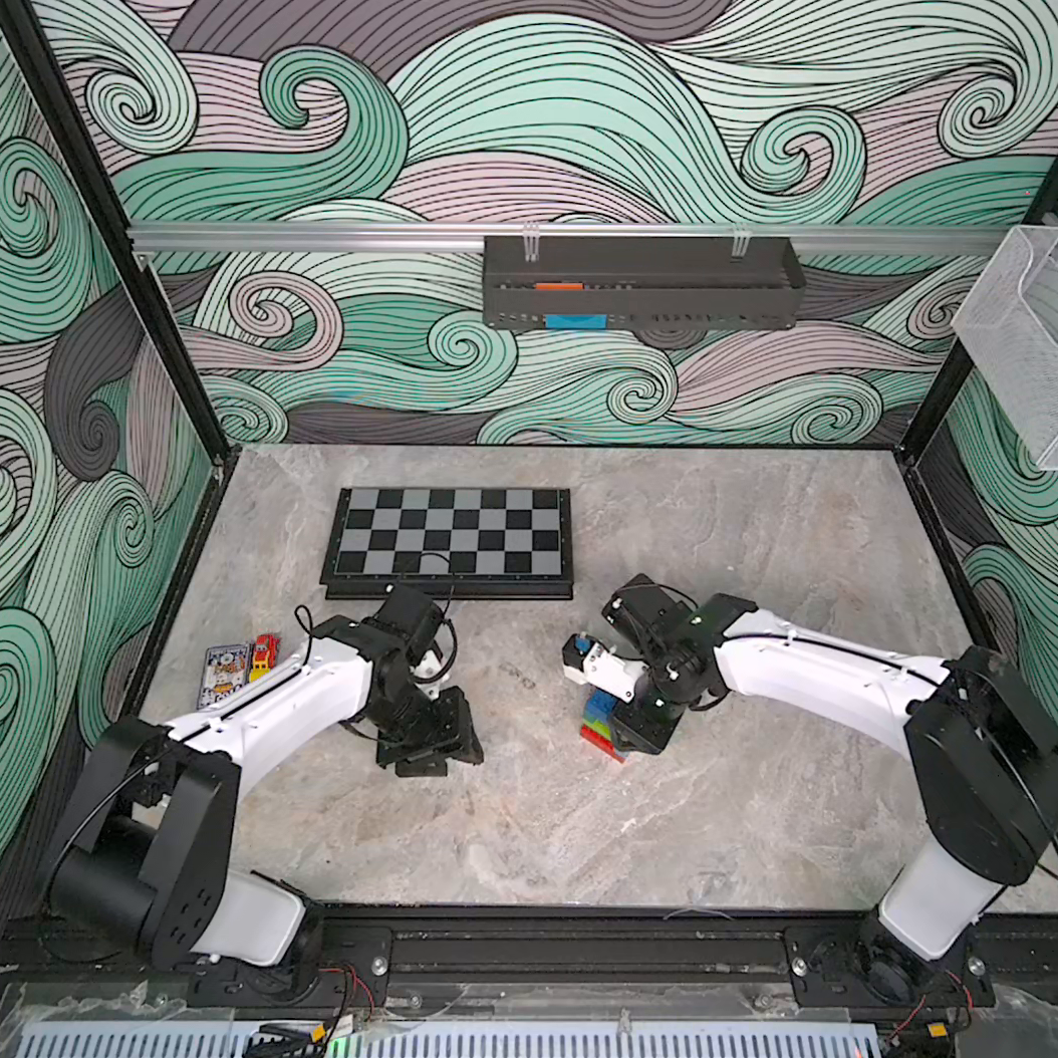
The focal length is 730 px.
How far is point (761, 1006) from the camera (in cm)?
72.6
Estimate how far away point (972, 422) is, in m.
1.117
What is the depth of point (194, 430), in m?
1.207
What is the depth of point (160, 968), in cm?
42.8
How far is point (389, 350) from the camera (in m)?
1.141
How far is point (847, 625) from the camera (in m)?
1.018
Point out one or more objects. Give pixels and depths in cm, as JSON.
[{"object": "black grey chessboard", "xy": [479, 543], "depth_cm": 106.2}, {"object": "white perforated cable duct", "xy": [374, 1044], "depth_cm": 71.0}]
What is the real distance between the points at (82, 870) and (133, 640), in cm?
65.4
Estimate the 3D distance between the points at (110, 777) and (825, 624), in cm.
87.6
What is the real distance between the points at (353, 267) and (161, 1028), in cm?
91.7
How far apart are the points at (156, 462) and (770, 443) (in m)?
0.995
